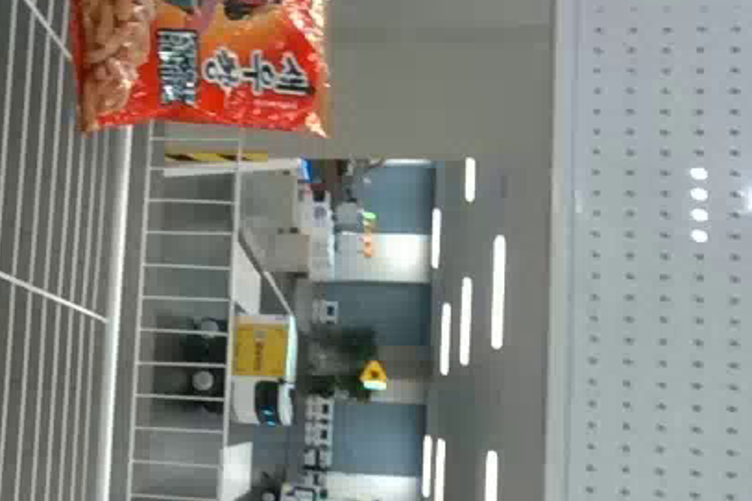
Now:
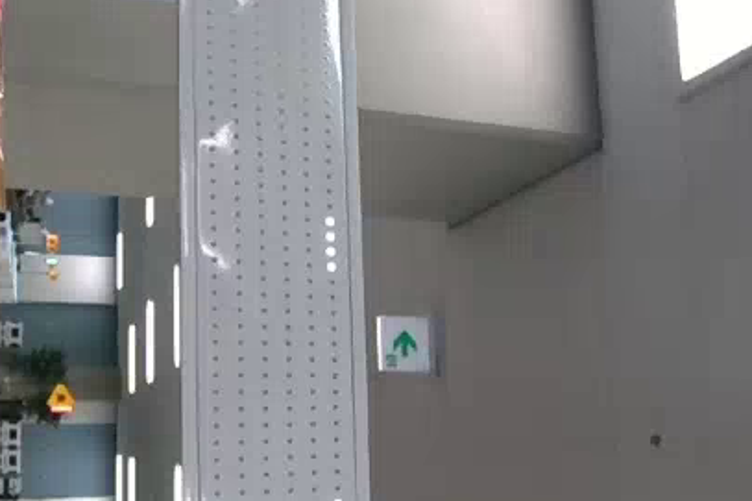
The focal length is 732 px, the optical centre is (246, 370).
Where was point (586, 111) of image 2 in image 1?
out of view
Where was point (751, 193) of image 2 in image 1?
out of view
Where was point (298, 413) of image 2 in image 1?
[710, 393]
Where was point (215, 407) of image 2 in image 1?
[591, 380]
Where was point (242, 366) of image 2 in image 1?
[632, 330]
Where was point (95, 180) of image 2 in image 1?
[420, 143]
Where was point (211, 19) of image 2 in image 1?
out of view
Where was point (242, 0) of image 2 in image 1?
out of view
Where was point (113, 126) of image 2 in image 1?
[444, 80]
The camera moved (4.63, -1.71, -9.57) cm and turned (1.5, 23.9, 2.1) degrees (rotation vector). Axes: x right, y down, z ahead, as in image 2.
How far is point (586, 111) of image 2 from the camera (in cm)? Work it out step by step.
Same point in image 1: out of view, so can't triangulate
Estimated depth ≈ 205.5 cm
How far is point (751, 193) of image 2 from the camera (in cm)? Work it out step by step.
Same point in image 1: out of view, so can't triangulate
Estimated depth ≈ 159.8 cm
